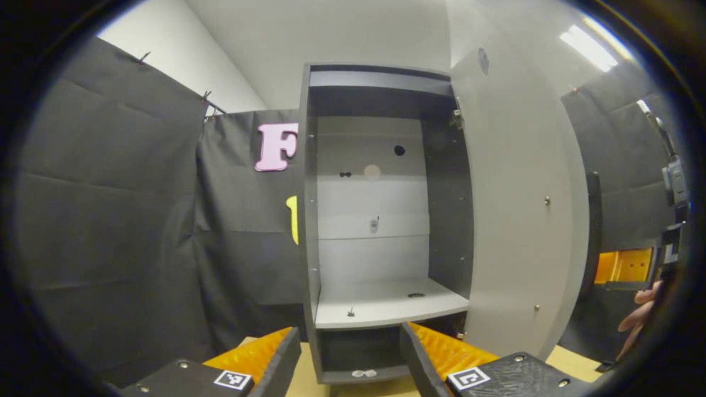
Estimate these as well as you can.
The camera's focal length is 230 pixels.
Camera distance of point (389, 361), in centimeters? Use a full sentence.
Point (389, 361) lies at roughly 46.0 cm from the camera.
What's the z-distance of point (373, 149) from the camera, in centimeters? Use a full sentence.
The distance from the camera to point (373, 149) is 75.0 cm.
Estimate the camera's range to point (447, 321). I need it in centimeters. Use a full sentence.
The scene depth at point (447, 321) is 51.0 cm.
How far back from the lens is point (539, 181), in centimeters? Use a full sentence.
In this image, the depth of point (539, 181) is roughly 27.1 cm.
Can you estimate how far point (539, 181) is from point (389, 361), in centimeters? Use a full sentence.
Going straight from point (389, 361) to point (539, 181) covers 60.3 cm.
